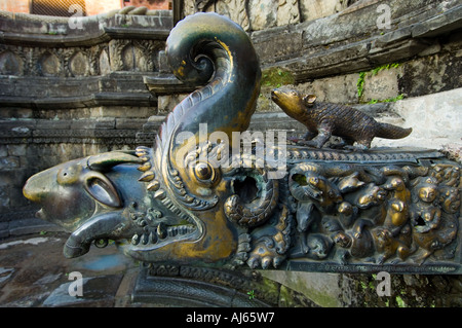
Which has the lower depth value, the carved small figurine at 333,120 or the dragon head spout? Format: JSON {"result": "dragon head spout"}
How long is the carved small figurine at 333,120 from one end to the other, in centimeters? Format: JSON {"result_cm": 26.8}
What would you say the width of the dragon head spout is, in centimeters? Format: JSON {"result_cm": 22.0}
